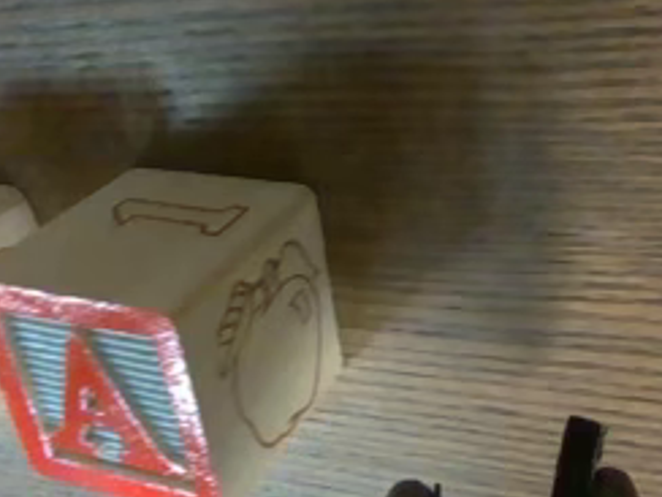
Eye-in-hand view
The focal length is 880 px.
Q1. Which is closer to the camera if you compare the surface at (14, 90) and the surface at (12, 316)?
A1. The surface at (12, 316)

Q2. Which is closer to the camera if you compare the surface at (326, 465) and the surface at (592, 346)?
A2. The surface at (592, 346)

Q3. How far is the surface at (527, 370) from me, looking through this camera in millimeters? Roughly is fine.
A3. 113 millimetres

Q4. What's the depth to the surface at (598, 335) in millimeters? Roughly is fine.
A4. 105 millimetres

